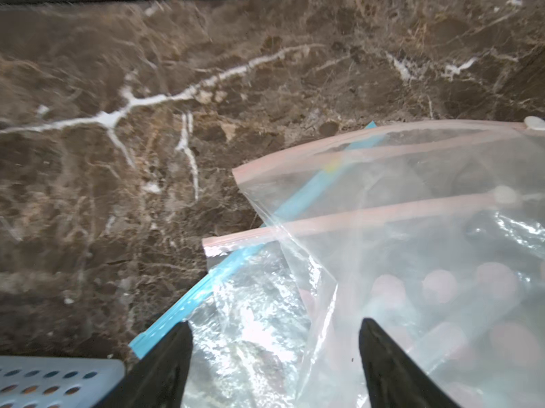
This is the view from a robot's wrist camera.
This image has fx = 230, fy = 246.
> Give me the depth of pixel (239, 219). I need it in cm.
19.6 cm
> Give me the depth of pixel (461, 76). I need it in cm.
19.2 cm
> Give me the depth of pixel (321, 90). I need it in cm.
19.4 cm
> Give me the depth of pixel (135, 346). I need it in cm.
19.2 cm
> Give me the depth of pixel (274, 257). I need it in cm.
19.2 cm
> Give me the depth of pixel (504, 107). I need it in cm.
19.2 cm
